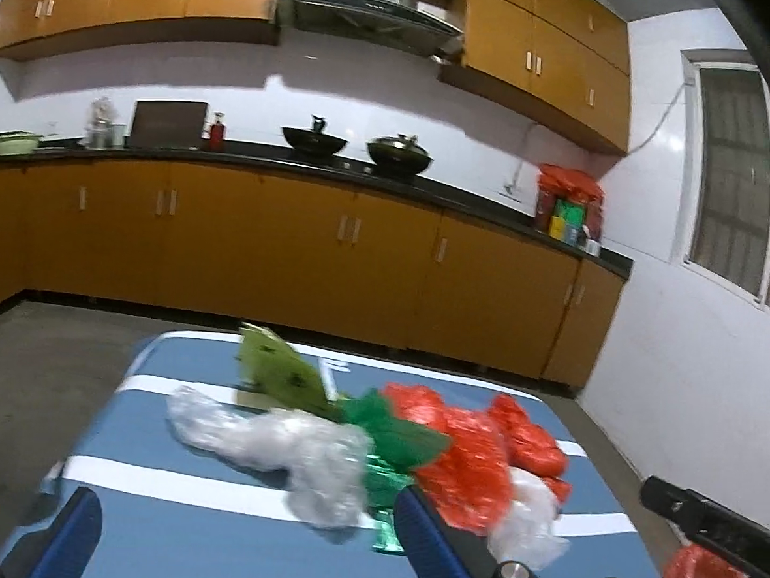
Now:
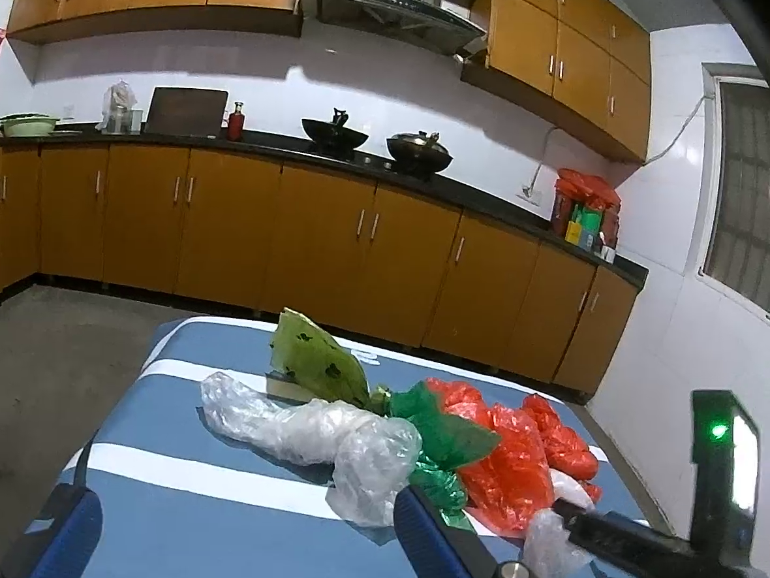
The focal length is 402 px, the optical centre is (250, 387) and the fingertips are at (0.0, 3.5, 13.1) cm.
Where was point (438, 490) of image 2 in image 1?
[393, 492]
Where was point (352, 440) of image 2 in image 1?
[305, 446]
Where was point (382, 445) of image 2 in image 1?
[333, 450]
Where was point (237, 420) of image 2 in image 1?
[201, 431]
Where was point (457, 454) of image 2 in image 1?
[411, 456]
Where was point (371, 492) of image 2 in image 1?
[324, 494]
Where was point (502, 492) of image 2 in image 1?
[463, 491]
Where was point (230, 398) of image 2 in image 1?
[195, 410]
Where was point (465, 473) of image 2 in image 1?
[422, 474]
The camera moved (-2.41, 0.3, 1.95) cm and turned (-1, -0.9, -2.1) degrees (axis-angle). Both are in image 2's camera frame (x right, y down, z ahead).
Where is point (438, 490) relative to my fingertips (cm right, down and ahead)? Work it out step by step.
Match in image 1: (393, 492)
Lens distortion: too large to triangulate
Depth ≈ 23.8 cm
Right of the camera ≈ 12.5 cm
Down from the camera ≈ 6.8 cm
From the fingertips = (right, down, depth) - fingertips = (12.5, 6.8, 23.8) - (0.0, 3.5, 13.1) = (12.5, 3.3, 10.7) cm
If I closed now, would that point be between the fingertips? no
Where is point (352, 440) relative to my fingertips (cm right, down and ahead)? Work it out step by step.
Match in image 1: (305, 446)
Lens distortion: small
With the camera's turn undone = (305, 446) rotated by (1, 0.9, 2.1) degrees = (309, 441)
Shift in x = 309 - 352 = -43 px
Pixels from centre = 309 - 250 = 59 px
Depth = (focal length · move right - pixels from centre · move ahead) / shift = (402 · (-2.41) - 59 · 1.95) / (-43) = (-968.82 - 115.05) / (-43) = -1083.87 / (-43) = 25.2 cm
Right of the camera ≈ 6.6 cm
Down from the camera ≈ 3.4 cm
From the fingertips = (right, down, depth) - fingertips = (6.6, 3.4, 25.2) - (0.0, 3.5, 13.1) = (6.6, -0.1, 12.1) cm
If I closed now, would that point be between the fingertips? no
